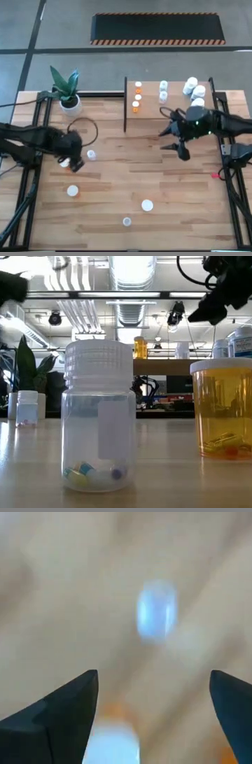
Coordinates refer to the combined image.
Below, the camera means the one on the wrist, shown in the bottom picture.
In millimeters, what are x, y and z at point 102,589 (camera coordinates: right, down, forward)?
(-24, -51, 239)

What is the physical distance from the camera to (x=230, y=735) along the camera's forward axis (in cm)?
8.7

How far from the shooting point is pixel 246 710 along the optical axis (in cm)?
7.5

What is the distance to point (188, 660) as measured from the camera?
235mm

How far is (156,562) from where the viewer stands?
0.238 meters

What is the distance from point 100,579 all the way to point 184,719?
17.1 centimetres

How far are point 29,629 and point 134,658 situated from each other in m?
0.114

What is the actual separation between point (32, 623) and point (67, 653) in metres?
0.049

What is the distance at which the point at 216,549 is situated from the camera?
23.6cm

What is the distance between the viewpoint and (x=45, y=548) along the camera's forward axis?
0.790 feet

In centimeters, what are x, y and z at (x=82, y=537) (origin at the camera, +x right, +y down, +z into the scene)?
(-4.5, -10.5, 24.0)

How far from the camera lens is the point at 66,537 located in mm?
240

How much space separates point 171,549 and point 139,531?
3.9 cm

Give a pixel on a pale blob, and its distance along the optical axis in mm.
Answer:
(155, 618), 237 mm

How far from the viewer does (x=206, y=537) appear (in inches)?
9.32
